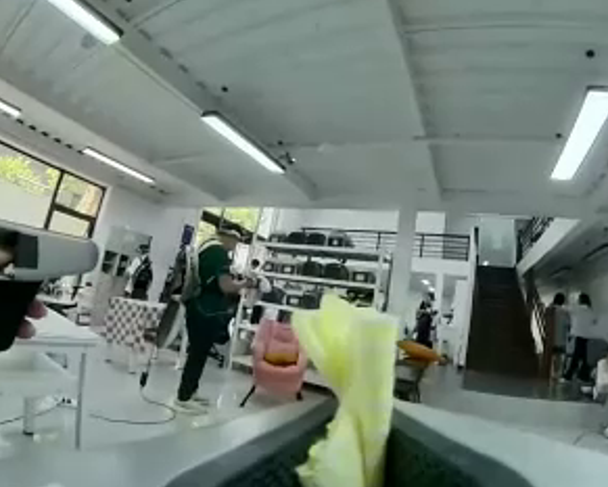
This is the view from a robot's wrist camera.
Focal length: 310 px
- Say which is more distant from the camera: the surface at (389,141) or the surface at (443,168).
- The surface at (443,168) is more distant.
- Which one is farther, camera-wise: the surface at (95,40) or the surface at (529,210)?
- Probably the surface at (529,210).
- Distance of the surface at (322,136) from the lens? I need it in m.
- I'd say 3.30 m.
- Tell me whether the surface at (270,128) is closer to the camera than the surface at (109,270).
- yes
